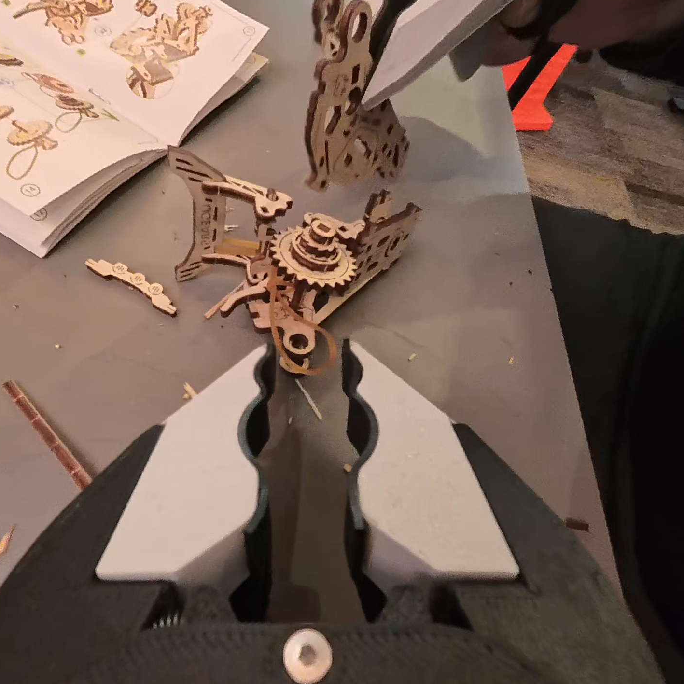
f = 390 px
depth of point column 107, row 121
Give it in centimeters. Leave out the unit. 18.6
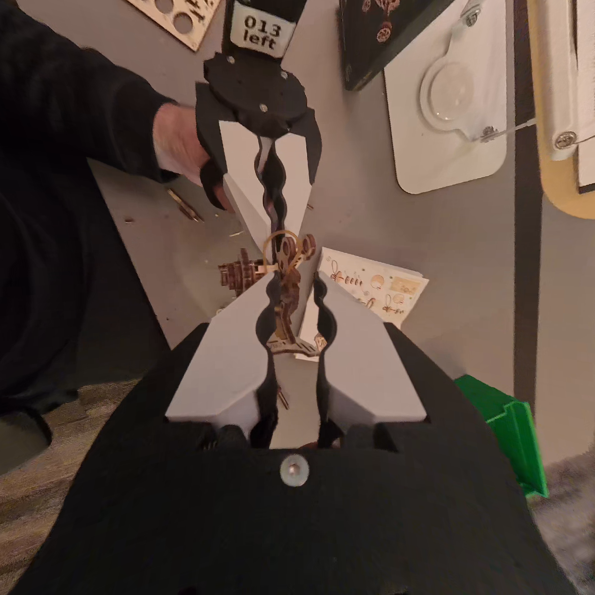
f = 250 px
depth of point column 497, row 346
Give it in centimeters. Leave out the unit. 45.1
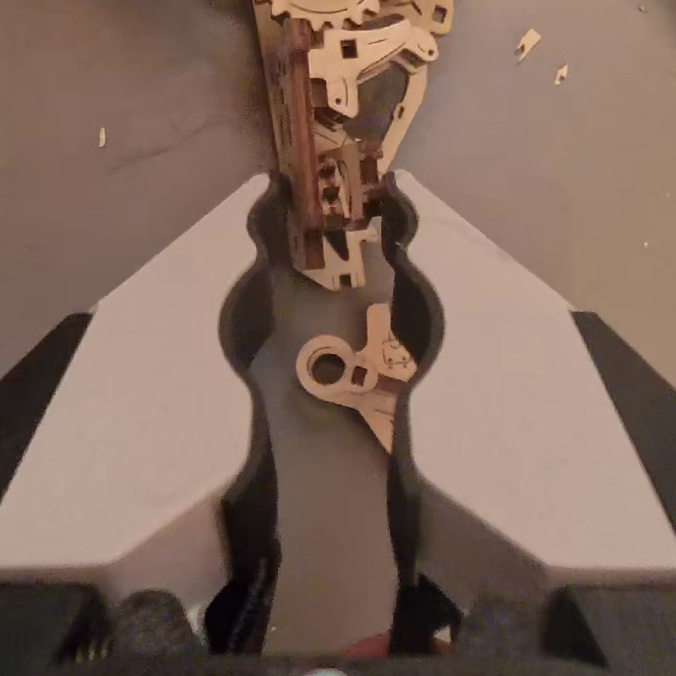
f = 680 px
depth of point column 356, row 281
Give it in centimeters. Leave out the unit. 15.2
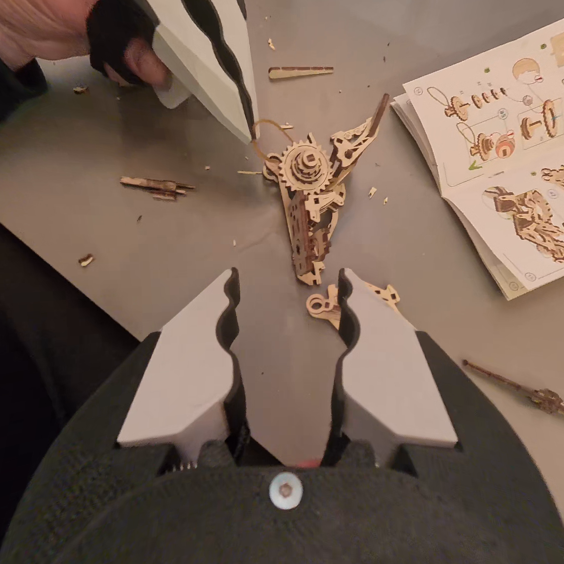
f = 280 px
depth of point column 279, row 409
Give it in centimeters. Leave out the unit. 18.0
